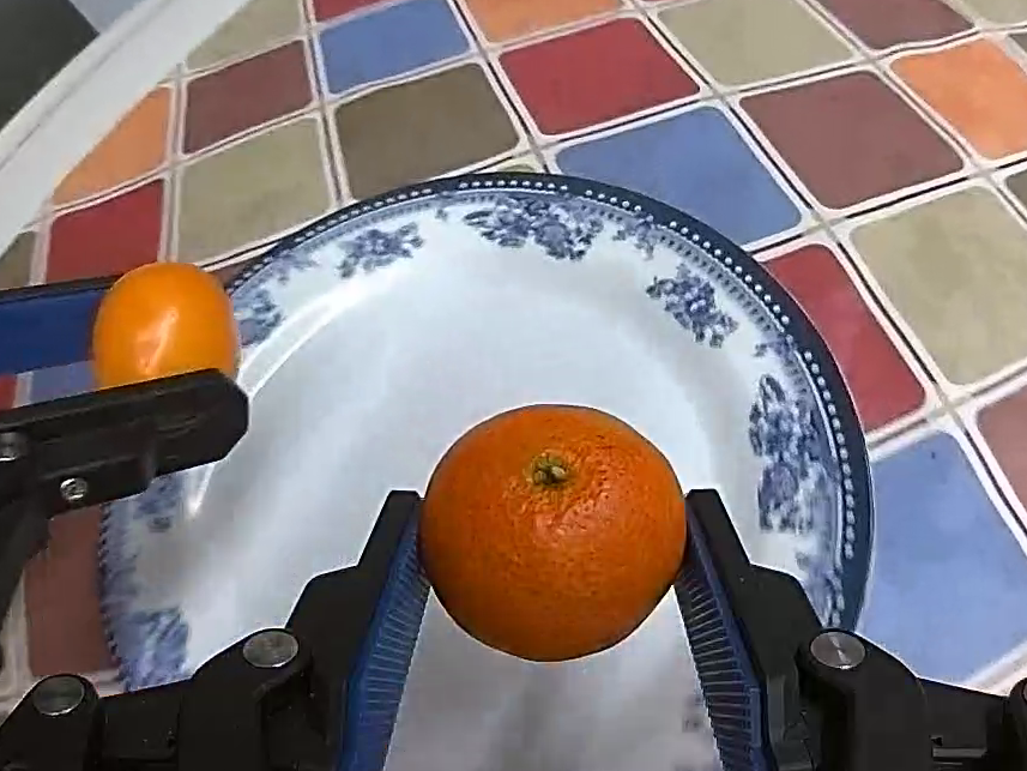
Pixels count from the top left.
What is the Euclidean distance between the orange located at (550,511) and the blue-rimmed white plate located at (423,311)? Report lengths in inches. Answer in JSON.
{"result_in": 5.6}
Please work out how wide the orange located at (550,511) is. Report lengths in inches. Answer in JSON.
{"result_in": 1.5}
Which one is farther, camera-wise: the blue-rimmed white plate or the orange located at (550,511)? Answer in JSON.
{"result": "blue-rimmed white plate"}
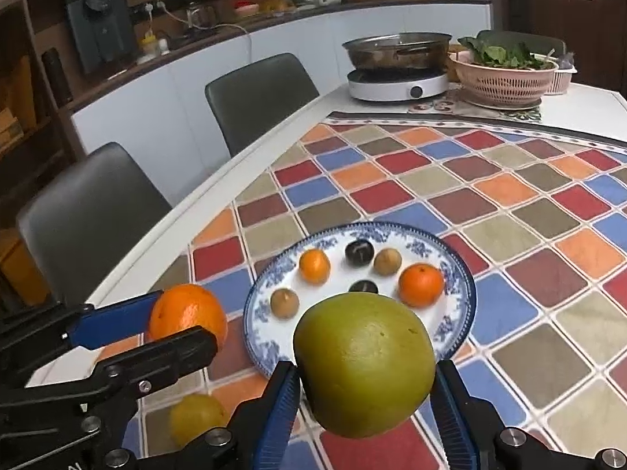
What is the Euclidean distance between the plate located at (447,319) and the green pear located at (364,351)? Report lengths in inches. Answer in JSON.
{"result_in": 8.2}
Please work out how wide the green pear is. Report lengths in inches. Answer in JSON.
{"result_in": 1.7}
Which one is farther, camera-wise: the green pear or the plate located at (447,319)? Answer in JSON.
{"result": "plate"}
